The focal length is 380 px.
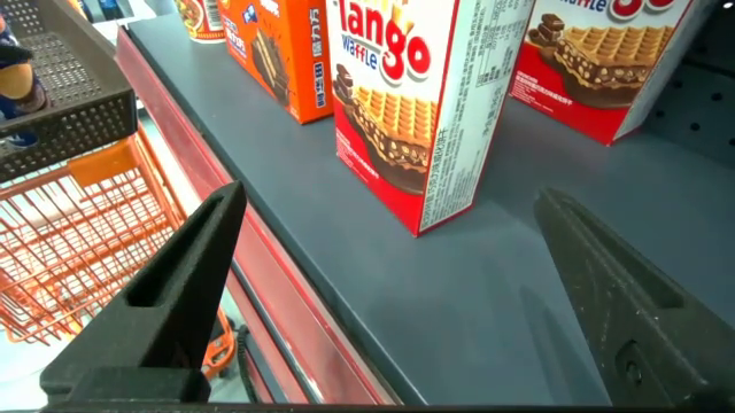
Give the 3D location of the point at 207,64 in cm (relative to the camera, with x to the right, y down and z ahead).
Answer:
(-17.1, -15.1, 40.4)

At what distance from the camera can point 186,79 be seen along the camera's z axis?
1.249 feet

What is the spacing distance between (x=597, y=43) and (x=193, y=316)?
1.065ft

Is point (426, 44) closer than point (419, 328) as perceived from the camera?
Yes

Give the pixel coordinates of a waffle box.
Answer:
(396, 103)

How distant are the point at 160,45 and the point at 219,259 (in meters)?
0.44

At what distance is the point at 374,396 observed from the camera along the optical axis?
17.5 centimetres

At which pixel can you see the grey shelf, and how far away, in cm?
(482, 310), 21.0 cm

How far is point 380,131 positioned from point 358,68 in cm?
3.9

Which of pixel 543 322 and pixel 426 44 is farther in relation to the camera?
pixel 543 322

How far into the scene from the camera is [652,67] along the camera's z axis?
0.26 m

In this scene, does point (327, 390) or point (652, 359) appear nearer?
point (652, 359)

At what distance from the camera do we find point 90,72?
62.6 centimetres

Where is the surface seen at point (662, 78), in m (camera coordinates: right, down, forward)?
(0.223, -0.096, 0.284)

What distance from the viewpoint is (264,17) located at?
0.29 m

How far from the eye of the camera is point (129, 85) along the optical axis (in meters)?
0.48

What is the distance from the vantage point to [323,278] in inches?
8.77

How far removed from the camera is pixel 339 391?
19.8 cm

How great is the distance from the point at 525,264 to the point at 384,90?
134 millimetres
